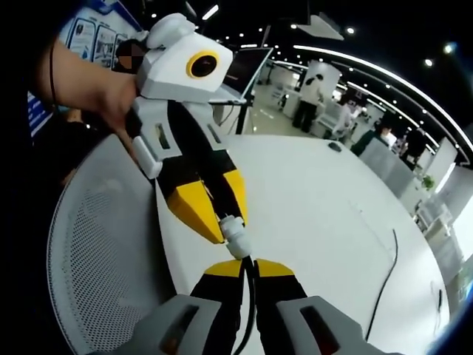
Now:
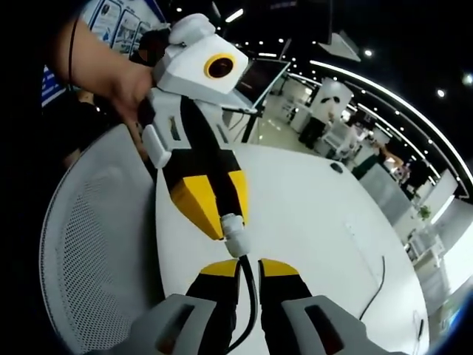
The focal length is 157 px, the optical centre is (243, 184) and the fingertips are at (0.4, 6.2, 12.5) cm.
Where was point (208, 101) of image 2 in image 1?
[195, 102]
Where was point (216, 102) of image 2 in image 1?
[204, 101]
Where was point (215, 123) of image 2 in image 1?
[205, 123]
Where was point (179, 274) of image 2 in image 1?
[189, 270]
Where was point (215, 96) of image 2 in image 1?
[202, 95]
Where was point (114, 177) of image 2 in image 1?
[112, 188]
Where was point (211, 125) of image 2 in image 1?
[202, 125]
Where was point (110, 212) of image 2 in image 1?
[112, 223]
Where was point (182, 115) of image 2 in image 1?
[169, 120]
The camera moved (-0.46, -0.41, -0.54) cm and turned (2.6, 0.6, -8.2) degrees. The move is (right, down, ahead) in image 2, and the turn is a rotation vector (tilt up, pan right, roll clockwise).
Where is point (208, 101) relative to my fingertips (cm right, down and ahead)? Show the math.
Match in image 1: (195, 102)
Lens distortion: too large to triangulate
Depth by eye ≈ 15.2 cm
Right of the camera ≈ -3.9 cm
Down from the camera ≈ -9.1 cm
From the fingertips = (right, down, depth) - fingertips = (-3.9, -9.1, 15.2) - (0.4, 6.2, 12.5) = (-4.3, -15.3, 2.7) cm
Between the fingers? no
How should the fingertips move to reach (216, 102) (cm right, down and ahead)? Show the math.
Match in image 1: (204, 101)
Lens distortion: too large to triangulate
Depth by eye ≈ 15.8 cm
Right of the camera ≈ -3.1 cm
Down from the camera ≈ -9.2 cm
From the fingertips = (right, down, depth) - fingertips = (-3.1, -9.2, 15.8) - (0.4, 6.2, 12.5) = (-3.5, -15.4, 3.3) cm
Between the fingers? no
